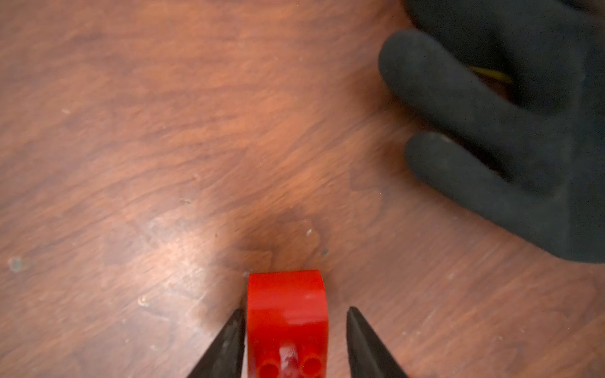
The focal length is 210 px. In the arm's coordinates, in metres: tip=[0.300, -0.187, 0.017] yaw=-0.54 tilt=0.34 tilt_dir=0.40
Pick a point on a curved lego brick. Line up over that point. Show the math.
Curved lego brick: at (285, 295)
Spot straight below the gripper: (298, 314)
Error right in the picture ≈ -0.008 m
Error up in the picture ≈ 0.016 m
Picture right, in the arm's axes = (cos(yaw), sin(yaw)) = (cos(-0.54), sin(-0.54)) = (0.858, -0.514)
Picture up, in the arm's axes = (-sin(yaw), cos(yaw)) = (0.514, 0.858)
Move = error right · picture right + error up · picture up = -0.008 · (0.858, -0.514) + 0.016 · (0.514, 0.858) = (0.001, 0.018) m
New position = tip + move = (0.300, -0.187) + (0.001, 0.018) = (0.301, -0.169) m
Length of the move = √(0.001² + 0.018²) = 0.018 m
Lined up before the move (within 0.02 m)? 0.018 < 0.02, so yes
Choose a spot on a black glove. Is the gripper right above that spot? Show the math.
Black glove: at (507, 130)
Spot straight below the gripper: (298, 314)
Error right in the picture ≈ 0.075 m
Error up in the picture ≈ 0.074 m
Picture right, in the arm's axes = (cos(yaw), sin(yaw)) = (cos(-0.54), sin(-0.54)) = (0.858, -0.514)
Picture up, in the arm's axes = (-sin(yaw), cos(yaw)) = (0.514, 0.858)
Move = error right · picture right + error up · picture up = 0.075 · (0.858, -0.514) + 0.074 · (0.514, 0.858) = (0.102, 0.025) m
New position = tip + move = (0.300, -0.187) + (0.102, 0.025) = (0.402, -0.162) m
Length of the move = √(0.102² + 0.025²) = 0.105 m
Lined up (within 0.02 m)? 0.105 ≥ 0.02, so no
